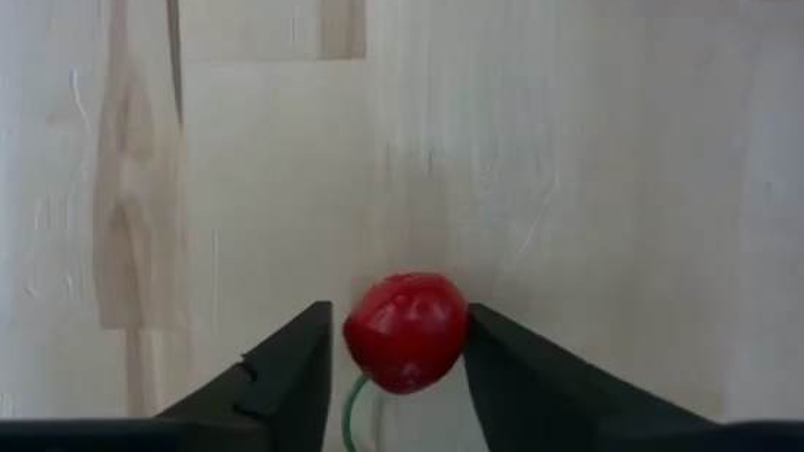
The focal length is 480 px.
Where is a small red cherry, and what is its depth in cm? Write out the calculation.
Location: (406, 330)
Endpoints: (367, 371), (453, 285)
Size in pixels = √((453 − 367)² + (371 − 285)²) = 122 px
Real size ≈ 2.6 cm
Distance = focal length × real size ÷ size in pixels = 480 × 2.6 ÷ 122 = 10.2 cm
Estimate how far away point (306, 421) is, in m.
0.075
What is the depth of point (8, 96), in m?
0.113
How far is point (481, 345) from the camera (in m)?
0.093
